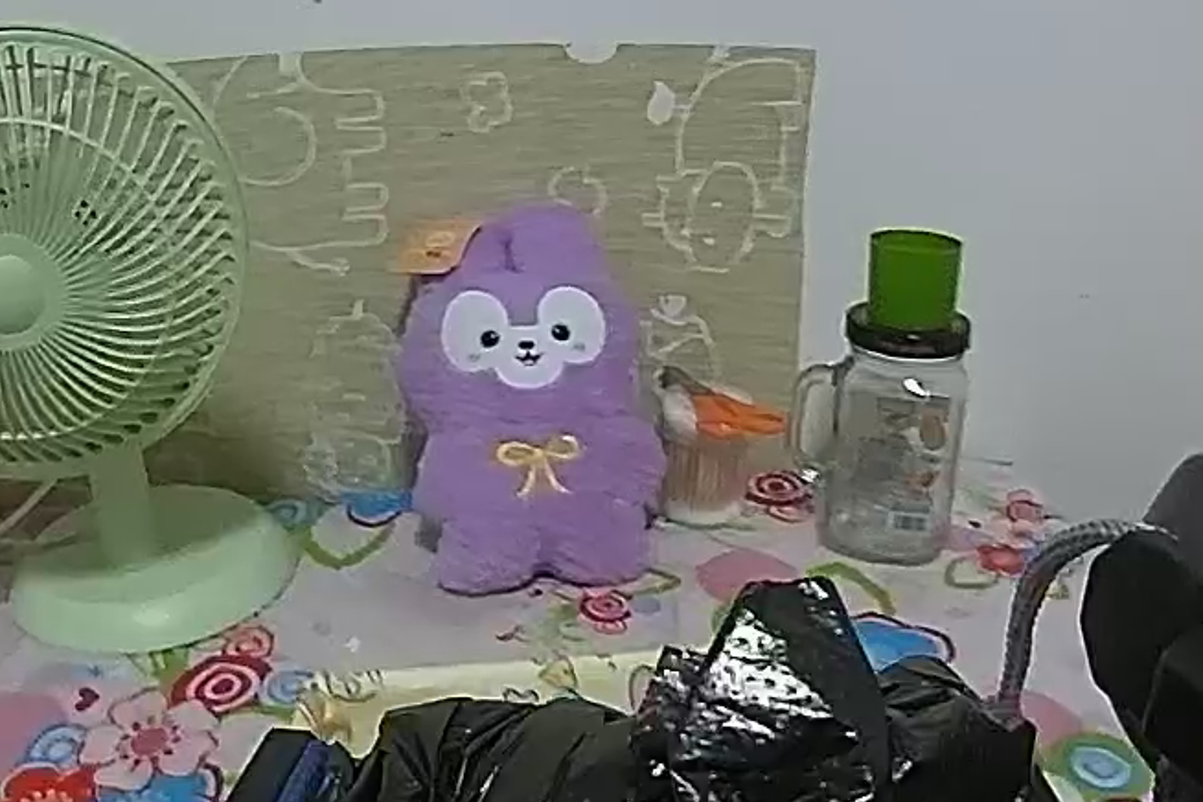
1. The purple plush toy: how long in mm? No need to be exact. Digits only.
214
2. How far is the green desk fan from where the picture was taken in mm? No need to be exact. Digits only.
418
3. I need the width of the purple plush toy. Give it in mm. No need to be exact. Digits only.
127
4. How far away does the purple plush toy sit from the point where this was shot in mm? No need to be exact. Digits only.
616
